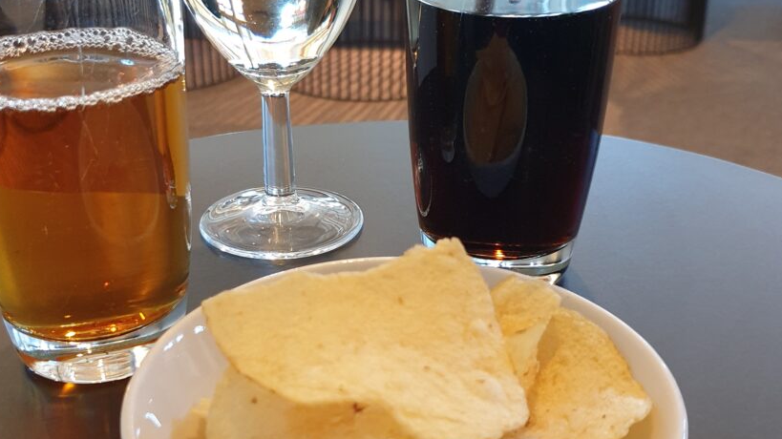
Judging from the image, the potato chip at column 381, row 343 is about 2.9 in long.
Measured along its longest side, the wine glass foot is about 2.2 in.
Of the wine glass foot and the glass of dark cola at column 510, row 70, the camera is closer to the glass of dark cola.
